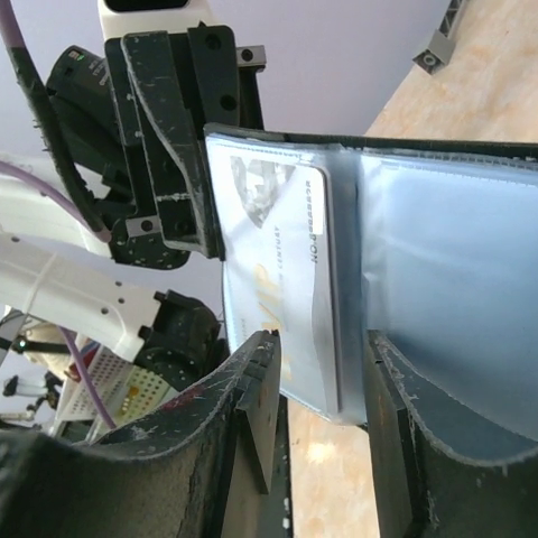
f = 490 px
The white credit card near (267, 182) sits 5.0 cm from the gripper's fingertips.
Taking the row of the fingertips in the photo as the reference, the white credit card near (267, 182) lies above it.
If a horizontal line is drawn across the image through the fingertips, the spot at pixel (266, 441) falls below it.
